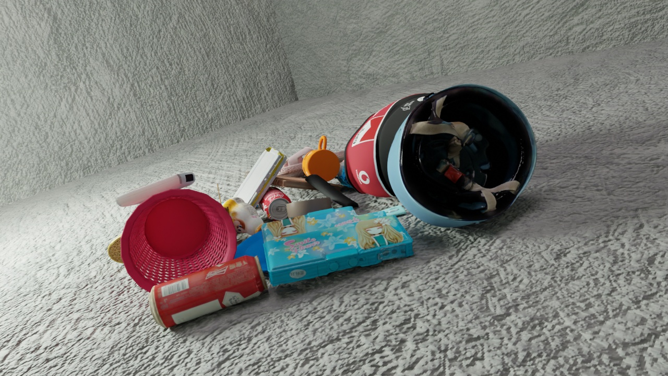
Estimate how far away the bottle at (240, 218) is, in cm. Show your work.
Opposite edges: (233, 197), (253, 234)
Actual size parallel to the image plane ≈ 8.8 cm
Size in pixels = √((253 - 233)² + (234 - 197)²) = 42 px
Focal length ≈ 480 px
Distance = focal length × actual size / size in pixels = 480 × 8.8 / 42 = 100.6 cm
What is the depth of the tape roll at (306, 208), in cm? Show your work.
Opposite edges: (287, 211), (331, 201)
Actual size parallel to the image plane ≈ 9.6 cm
Size in pixels = √((331 - 287)² + (211 - 201)²) = 45 px
Distance = focal length × actual size / size in pixels = 480 × 9.6 / 45 = 102.4 cm
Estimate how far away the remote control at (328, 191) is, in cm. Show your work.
Opposite edges: (308, 175), (353, 207)
Actual size parallel to the image plane ≈ 12.2 cm
Size in pixels = √((353 - 308)² + (207 - 175)²) = 55 px
Distance = focal length × actual size / size in pixels = 480 × 12.2 / 55 = 106.5 cm
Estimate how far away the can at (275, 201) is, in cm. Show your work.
Opposite edges: (261, 199), (287, 216)
Actual size parallel to the image plane ≈ 7.1 cm
Size in pixels = √((287 - 261)² + (216 - 199)²) = 31 px
Distance = focal length × actual size / size in pixels = 480 × 7.1 / 31 = 109.9 cm
